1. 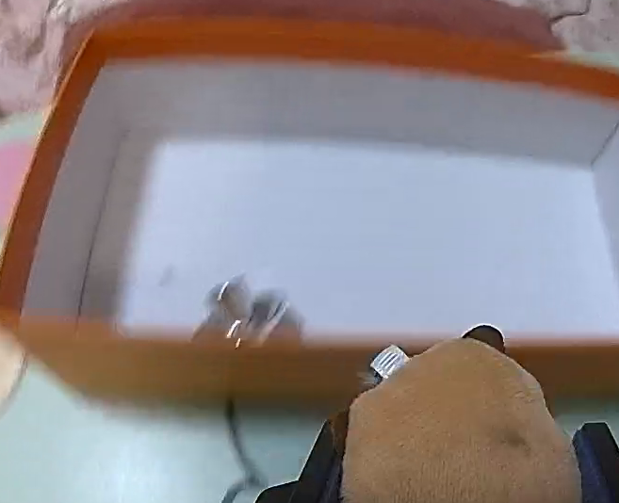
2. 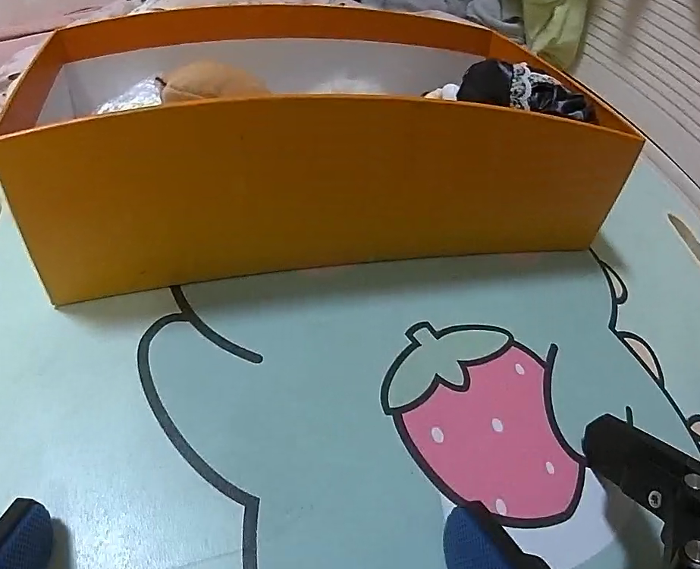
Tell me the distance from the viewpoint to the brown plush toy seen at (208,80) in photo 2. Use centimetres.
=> 16.5cm
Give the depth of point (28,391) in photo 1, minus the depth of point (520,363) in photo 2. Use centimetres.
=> 5.5cm
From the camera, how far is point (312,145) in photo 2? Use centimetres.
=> 13.0cm
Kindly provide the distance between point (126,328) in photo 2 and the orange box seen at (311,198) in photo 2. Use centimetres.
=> 7.3cm
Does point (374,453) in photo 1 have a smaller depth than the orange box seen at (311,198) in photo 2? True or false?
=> true
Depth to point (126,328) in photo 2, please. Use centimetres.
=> 13.8cm
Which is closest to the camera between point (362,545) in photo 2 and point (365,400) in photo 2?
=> point (362,545) in photo 2
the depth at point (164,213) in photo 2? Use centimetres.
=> 13.1cm
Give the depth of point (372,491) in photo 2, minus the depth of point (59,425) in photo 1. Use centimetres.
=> -9.1cm
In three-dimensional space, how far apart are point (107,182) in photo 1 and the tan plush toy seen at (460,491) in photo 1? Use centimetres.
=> 21.8cm
